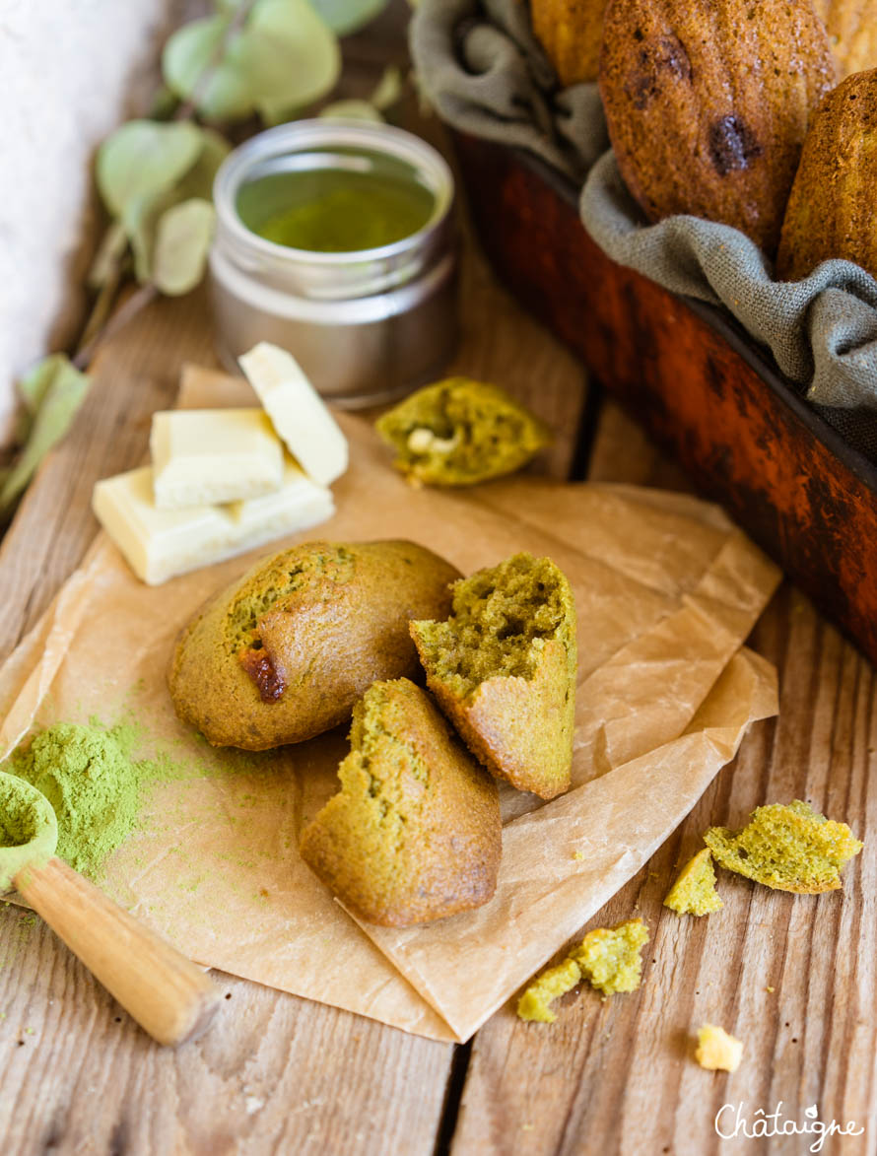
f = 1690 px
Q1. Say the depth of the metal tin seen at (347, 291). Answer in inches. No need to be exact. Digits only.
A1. 17

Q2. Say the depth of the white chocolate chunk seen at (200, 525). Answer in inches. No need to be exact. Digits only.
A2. 16

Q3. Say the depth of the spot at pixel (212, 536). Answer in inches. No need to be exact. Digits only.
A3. 16

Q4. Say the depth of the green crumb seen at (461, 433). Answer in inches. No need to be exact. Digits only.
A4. 17

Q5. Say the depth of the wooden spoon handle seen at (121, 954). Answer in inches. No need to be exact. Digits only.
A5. 13

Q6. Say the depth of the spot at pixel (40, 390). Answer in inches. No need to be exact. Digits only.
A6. 18

